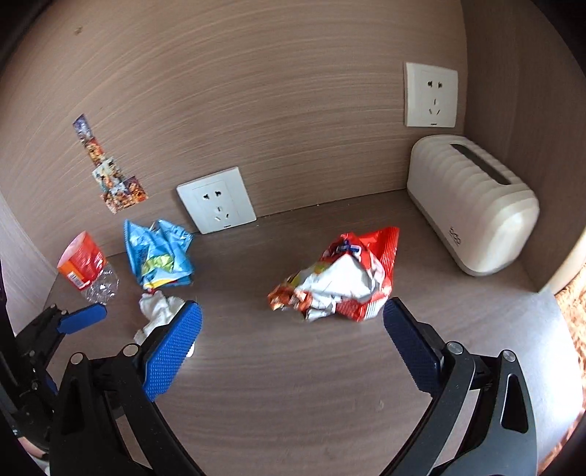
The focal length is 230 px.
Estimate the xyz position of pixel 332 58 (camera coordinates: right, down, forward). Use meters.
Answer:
(0.041, -0.188, 0.173)

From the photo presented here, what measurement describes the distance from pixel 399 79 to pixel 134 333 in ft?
1.446

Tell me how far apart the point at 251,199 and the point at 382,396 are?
26.7cm

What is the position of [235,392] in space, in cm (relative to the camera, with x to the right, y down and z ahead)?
(-4.9, 13.2, 15.8)

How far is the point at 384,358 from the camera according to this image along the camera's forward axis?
15.8cm

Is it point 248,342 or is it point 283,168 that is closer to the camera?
point 248,342

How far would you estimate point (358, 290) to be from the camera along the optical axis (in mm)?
147

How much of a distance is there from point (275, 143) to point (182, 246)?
16.3cm

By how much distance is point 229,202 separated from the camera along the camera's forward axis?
280mm

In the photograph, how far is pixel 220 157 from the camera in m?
0.245

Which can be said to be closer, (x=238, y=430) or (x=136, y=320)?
(x=238, y=430)

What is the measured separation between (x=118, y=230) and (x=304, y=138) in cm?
32.7

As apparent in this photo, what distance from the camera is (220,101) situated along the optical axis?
196 millimetres

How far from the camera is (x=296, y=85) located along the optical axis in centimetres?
19.5

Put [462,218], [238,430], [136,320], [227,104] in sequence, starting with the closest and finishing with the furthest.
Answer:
[238,430], [462,218], [227,104], [136,320]

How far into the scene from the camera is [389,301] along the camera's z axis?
10.2cm

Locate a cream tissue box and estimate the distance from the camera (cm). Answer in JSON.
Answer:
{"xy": [472, 205], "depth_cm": 15.6}

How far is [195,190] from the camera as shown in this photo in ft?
0.854
